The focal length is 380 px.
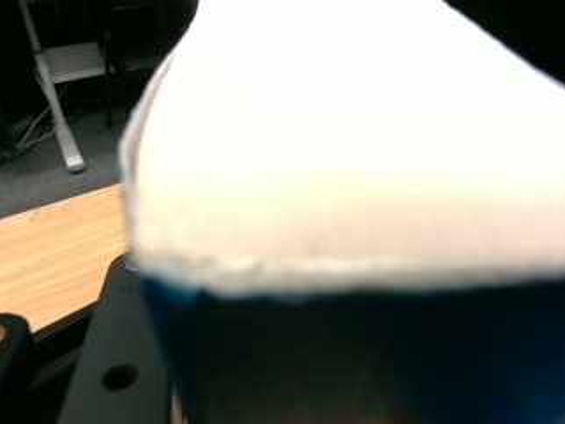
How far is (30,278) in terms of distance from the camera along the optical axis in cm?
31.3

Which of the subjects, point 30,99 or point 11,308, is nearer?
point 11,308

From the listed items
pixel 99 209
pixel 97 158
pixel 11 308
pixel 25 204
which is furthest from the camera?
pixel 97 158

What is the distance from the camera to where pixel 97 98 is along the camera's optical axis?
6.398 ft

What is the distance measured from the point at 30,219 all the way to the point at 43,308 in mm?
122

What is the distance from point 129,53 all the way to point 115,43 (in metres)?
0.087

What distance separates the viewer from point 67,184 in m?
1.466

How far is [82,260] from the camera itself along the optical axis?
332 mm

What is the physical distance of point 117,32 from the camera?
1.518 metres

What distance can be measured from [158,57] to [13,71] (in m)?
0.722

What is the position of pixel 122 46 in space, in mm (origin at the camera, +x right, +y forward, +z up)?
(-660, 1537, 682)

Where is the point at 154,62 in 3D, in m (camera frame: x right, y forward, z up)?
(-0.494, 1.445, 0.575)

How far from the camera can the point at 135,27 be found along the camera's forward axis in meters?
1.603

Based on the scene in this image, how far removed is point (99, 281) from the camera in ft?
1.035

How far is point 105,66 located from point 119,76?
0.612 ft

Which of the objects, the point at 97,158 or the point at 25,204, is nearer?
the point at 25,204

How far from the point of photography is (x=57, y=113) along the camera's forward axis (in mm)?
1660
